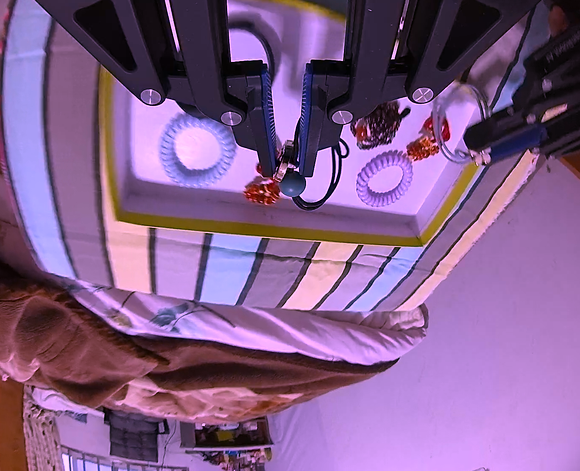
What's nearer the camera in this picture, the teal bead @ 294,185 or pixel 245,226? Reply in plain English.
The nearer one is the teal bead @ 294,185.

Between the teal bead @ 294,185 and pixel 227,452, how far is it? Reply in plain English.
~254.3 cm

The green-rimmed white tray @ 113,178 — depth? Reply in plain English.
14.1 cm or so.

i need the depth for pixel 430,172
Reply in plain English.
It's 21.7 cm away.

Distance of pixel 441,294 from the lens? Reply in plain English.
Pixel 441,294 sits about 116.9 cm away.

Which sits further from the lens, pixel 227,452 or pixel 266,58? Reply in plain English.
Pixel 227,452 is farther.

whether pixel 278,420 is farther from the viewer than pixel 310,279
Yes

